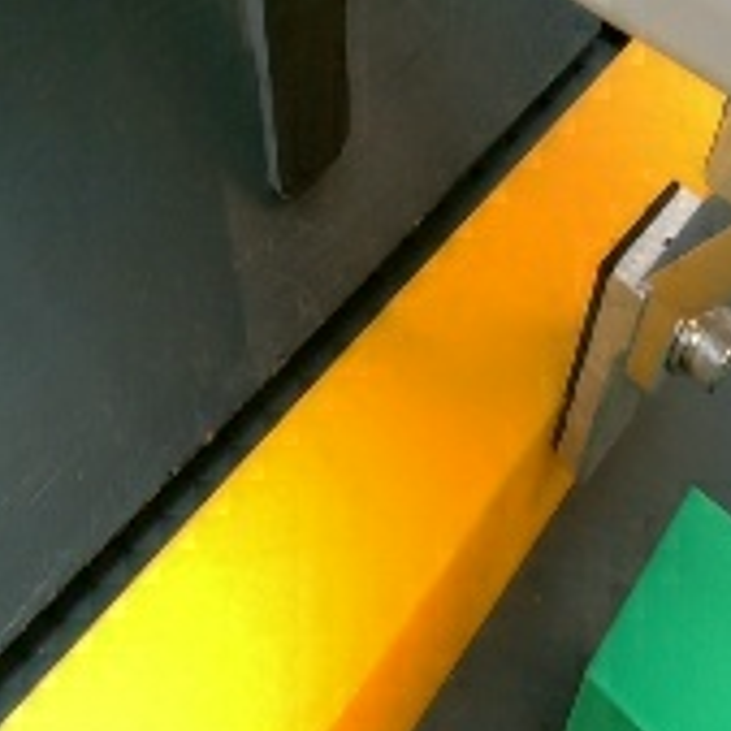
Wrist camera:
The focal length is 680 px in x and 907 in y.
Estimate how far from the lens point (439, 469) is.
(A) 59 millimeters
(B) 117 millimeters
(B) 117 millimeters
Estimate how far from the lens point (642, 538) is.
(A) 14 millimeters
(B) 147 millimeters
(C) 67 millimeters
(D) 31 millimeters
(B) 147 millimeters
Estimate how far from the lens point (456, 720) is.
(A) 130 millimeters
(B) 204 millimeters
(A) 130 millimeters
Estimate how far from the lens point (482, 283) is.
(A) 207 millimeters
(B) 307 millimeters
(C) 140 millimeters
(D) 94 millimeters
(C) 140 millimeters
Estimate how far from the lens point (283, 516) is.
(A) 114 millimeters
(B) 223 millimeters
(A) 114 millimeters
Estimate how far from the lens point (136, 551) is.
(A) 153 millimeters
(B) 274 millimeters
(A) 153 millimeters
